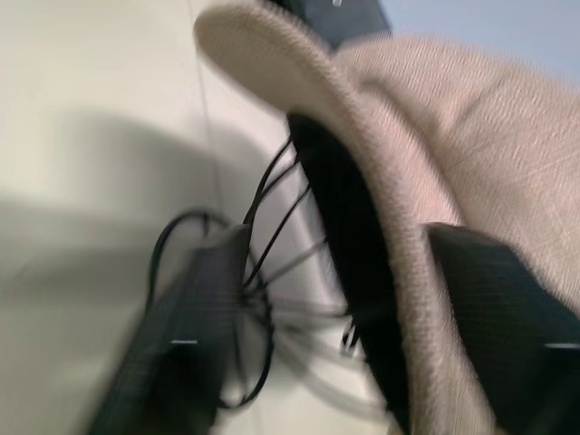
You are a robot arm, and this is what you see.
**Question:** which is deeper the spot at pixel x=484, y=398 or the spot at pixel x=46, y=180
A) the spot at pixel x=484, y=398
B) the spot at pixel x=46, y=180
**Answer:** B

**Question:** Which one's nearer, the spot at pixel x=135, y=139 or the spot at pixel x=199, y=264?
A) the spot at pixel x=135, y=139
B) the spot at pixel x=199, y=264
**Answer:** B

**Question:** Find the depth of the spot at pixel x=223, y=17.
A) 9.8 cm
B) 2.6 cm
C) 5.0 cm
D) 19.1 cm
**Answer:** A

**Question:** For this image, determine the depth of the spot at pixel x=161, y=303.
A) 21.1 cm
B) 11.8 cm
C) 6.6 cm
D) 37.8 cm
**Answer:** C

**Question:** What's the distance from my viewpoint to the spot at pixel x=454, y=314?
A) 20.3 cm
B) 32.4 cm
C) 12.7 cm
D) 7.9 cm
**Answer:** D

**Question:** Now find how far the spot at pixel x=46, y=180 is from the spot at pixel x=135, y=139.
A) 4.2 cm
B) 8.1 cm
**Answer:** B

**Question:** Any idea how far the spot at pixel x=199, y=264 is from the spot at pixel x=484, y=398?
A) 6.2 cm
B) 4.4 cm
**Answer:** A

